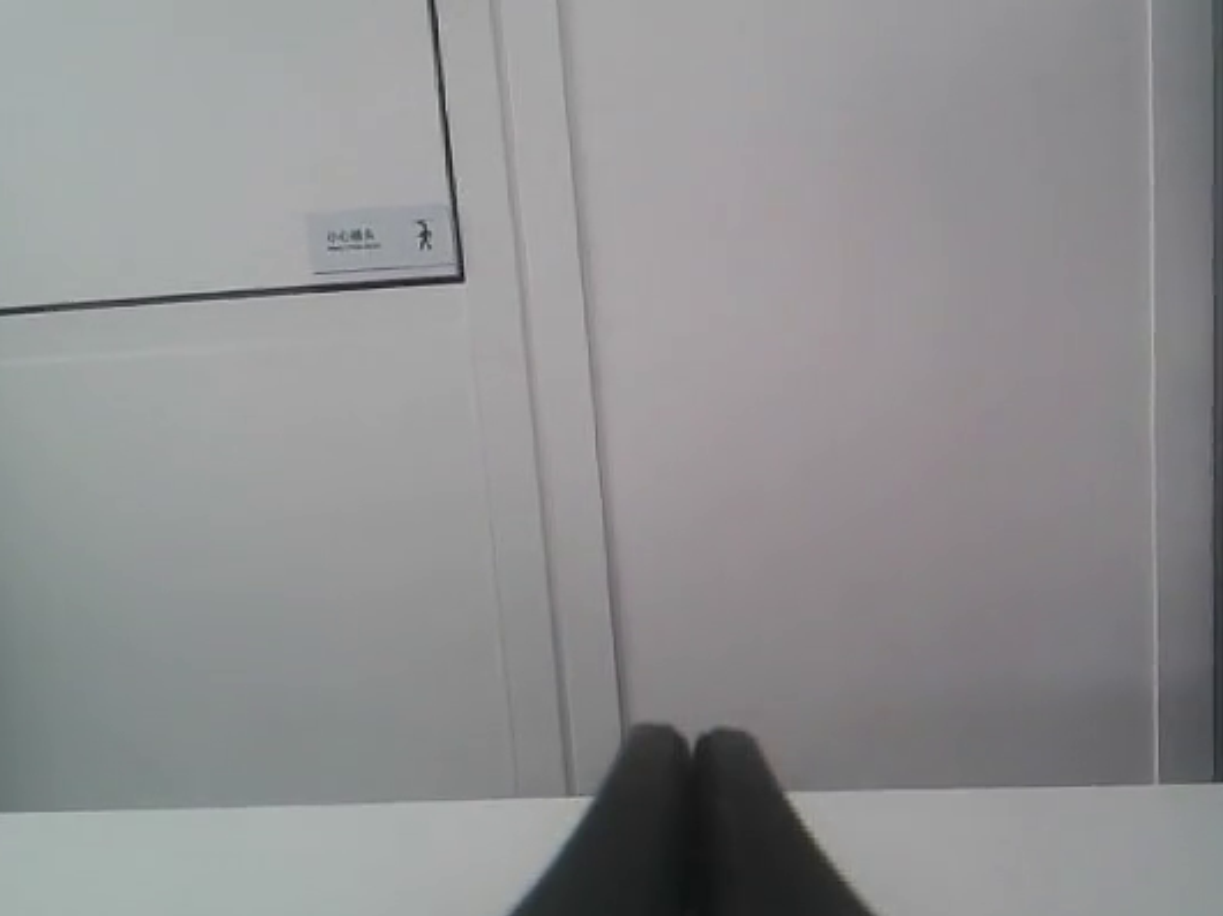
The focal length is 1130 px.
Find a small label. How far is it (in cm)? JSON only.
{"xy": [384, 238], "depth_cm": 93.5}
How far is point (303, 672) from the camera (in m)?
1.021
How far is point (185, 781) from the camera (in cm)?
106.2
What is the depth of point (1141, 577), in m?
0.921
